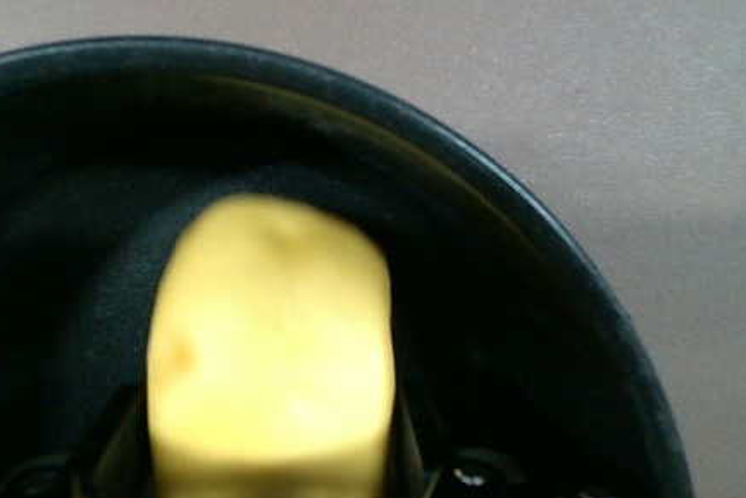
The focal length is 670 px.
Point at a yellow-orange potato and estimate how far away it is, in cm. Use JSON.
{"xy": [266, 392], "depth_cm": 12.8}
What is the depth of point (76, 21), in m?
0.180
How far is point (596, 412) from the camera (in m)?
0.116
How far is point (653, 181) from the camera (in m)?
0.179
